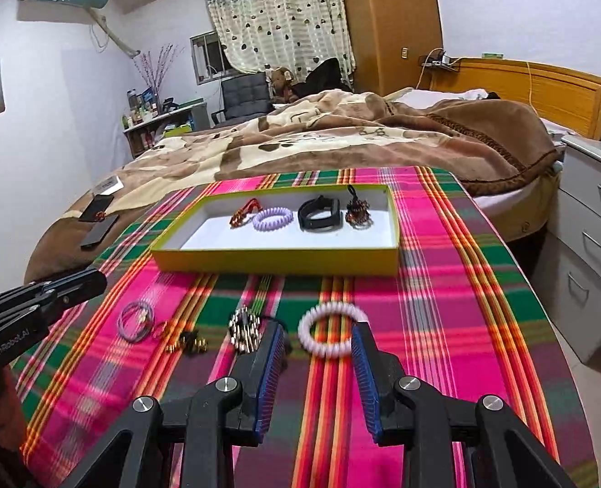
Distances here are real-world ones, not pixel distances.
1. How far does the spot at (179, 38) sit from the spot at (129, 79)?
64.0 centimeters
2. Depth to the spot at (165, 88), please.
228.4 centimeters
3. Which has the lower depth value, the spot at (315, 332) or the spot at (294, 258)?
the spot at (315, 332)
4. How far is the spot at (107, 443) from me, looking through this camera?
4.6 centimeters
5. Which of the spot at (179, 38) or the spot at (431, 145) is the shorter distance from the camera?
the spot at (431, 145)
